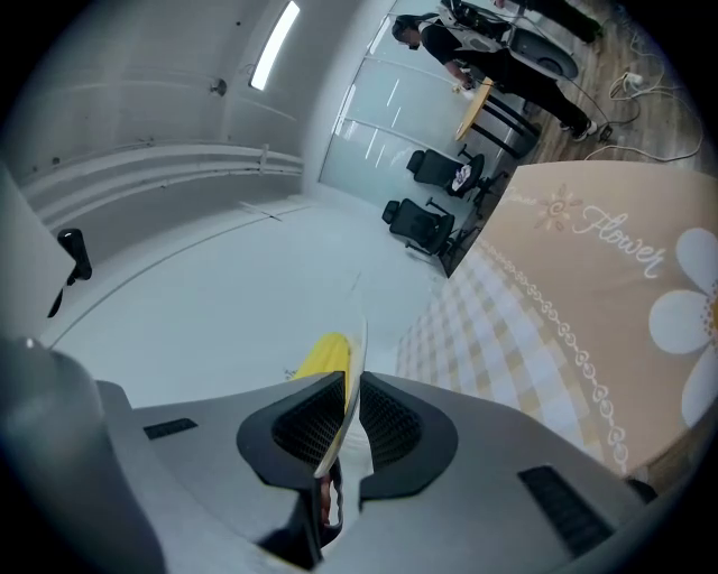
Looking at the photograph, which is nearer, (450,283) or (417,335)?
(450,283)

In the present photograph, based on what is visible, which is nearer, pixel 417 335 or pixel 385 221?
pixel 417 335

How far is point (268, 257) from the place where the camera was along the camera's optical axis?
107.0 cm

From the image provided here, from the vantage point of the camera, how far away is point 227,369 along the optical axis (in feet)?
1.634

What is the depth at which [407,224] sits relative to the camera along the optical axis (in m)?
2.179

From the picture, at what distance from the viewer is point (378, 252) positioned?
174.7 centimetres

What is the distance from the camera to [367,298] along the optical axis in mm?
1090

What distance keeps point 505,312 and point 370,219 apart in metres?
2.589

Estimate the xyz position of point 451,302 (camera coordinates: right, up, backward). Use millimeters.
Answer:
(292, -42, -476)

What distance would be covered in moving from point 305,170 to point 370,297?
2.604 meters

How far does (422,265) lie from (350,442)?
1.910m

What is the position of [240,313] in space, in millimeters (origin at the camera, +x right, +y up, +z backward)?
(-536, -116, -693)

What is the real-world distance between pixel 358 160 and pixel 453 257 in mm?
1979

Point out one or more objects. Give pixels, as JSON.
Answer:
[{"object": "corn", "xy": [325, 359]}]

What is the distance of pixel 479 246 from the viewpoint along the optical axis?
432 millimetres

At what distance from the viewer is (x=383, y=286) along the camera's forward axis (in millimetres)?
1268

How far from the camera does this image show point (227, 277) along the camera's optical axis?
812 millimetres
